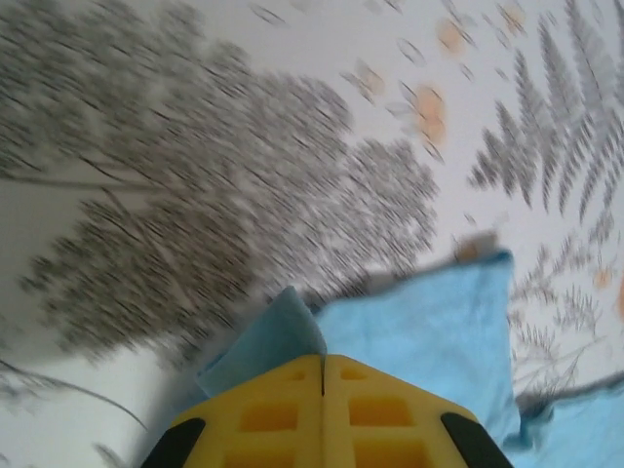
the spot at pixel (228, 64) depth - 10 centimeters
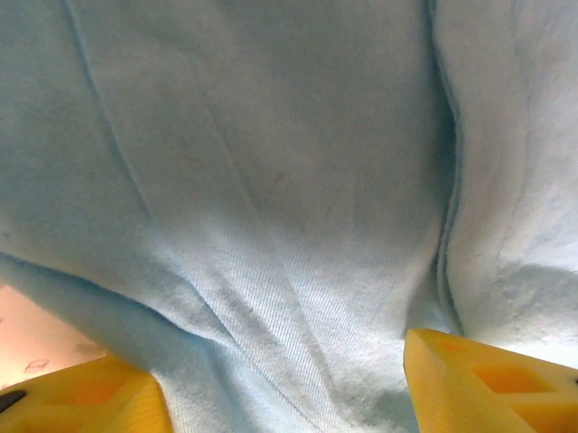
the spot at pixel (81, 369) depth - 7 centimeters
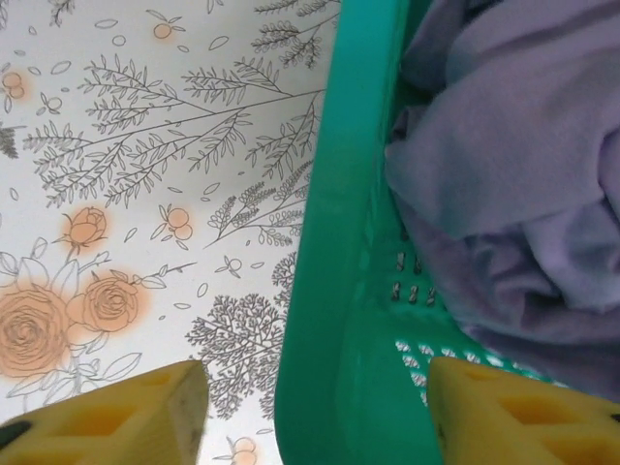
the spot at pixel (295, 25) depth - 20 centimeters
